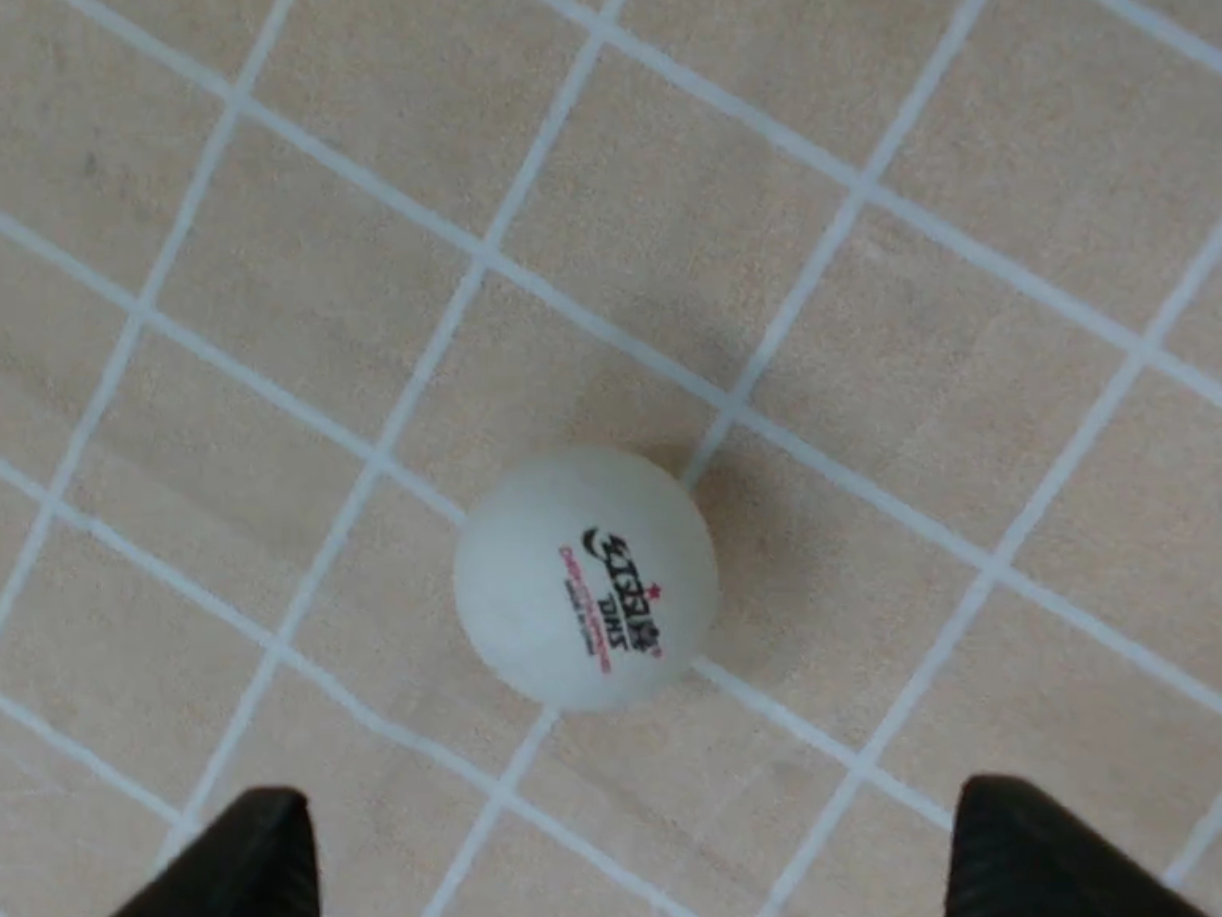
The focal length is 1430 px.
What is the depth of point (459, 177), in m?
0.233
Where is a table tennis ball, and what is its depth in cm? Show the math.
Position in the image: (585, 555)
Endpoints: (454, 578), (715, 578)
Span in the image = 715 - 454 = 261 px
Physical span ≈ 3.8 cm
Distance = focal length × physical span / span in the image = 1430 × 3.8 / 261 = 20.8 cm
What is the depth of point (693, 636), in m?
0.209
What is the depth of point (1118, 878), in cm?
9.6
